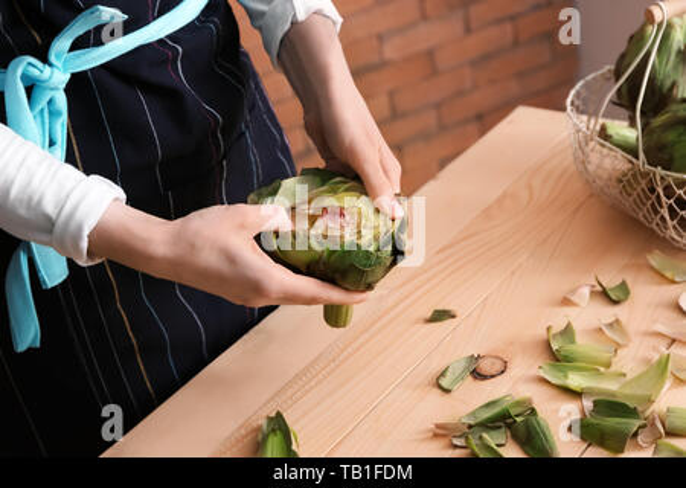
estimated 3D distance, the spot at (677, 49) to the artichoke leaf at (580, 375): 13.0in
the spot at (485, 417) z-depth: 41.6in
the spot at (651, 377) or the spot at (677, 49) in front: The spot at (651, 377)
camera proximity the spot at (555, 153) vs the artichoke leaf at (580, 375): The artichoke leaf at (580, 375)
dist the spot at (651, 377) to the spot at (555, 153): 15.2in
